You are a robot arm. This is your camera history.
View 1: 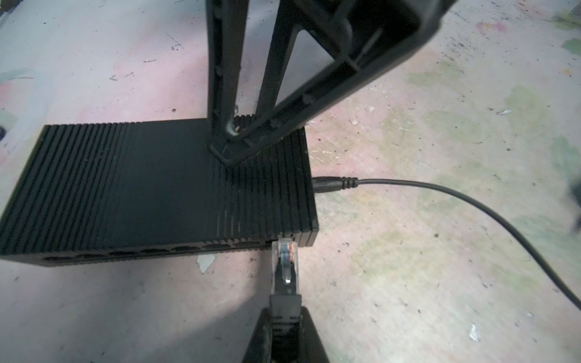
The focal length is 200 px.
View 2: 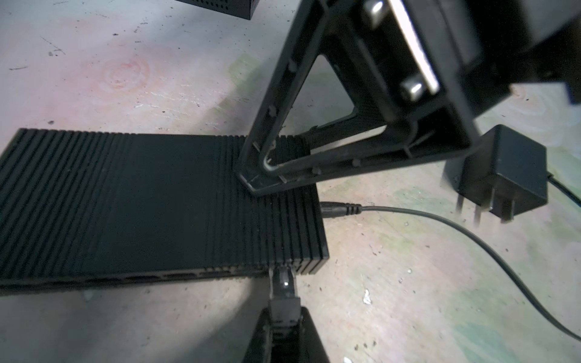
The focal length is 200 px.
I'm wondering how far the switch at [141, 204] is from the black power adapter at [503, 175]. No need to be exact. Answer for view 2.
Straight line: 205 mm.
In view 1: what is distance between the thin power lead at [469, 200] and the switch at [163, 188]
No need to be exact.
My estimate is 175 mm.
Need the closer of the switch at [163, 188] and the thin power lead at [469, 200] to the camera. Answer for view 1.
Going with the switch.
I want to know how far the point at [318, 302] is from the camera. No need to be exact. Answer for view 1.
It's about 102 mm away.
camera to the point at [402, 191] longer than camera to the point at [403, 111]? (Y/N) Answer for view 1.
N
